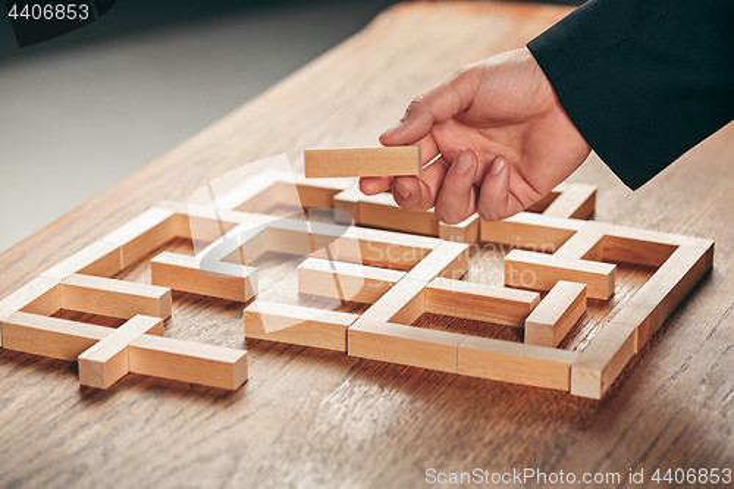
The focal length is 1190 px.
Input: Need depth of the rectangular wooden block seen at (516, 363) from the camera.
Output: It's 68.4 cm away.
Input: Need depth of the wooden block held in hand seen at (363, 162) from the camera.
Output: It's 75.1 cm away.
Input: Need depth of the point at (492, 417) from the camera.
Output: It's 65.7 cm away.
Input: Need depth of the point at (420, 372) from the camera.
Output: It's 69.9 cm away.
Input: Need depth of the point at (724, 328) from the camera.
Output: It's 74.8 cm away.
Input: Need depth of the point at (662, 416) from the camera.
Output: It's 66.0 cm away.
